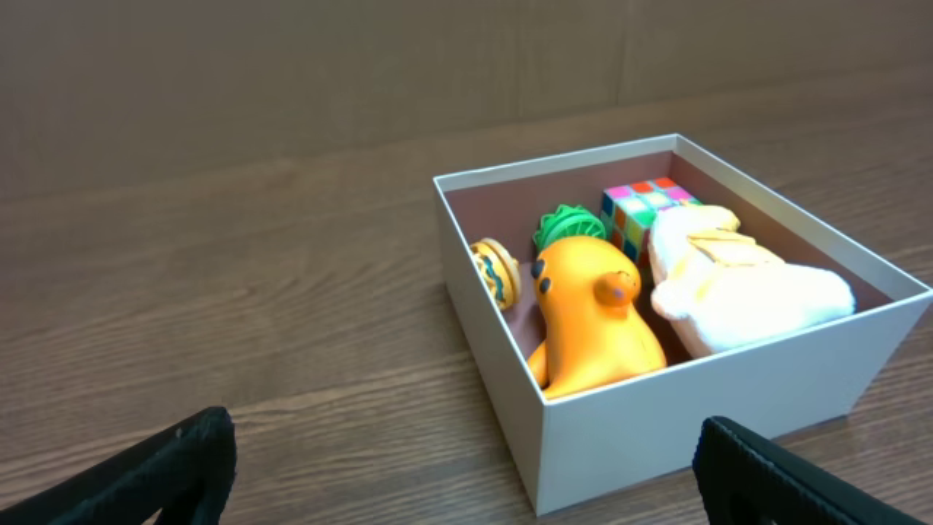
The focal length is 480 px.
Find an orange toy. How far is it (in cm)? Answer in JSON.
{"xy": [601, 347], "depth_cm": 23.3}
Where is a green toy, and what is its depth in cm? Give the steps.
Pixel: (572, 220)
Opposite edges: (538, 229), (598, 218)
Size in the image = sqrt((598 - 538)^2 + (229 - 218)^2) = 61 px
Actual size: about 4.4 cm
Distance = focal length * actual size / size in the image = 480 * 4.4 / 61 = 34.6 cm
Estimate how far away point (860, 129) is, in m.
0.547
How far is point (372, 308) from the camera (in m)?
0.355
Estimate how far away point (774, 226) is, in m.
0.282
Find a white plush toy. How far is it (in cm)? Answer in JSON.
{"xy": [736, 298], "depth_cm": 24.0}
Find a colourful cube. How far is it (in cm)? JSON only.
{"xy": [633, 203], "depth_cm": 34.2}
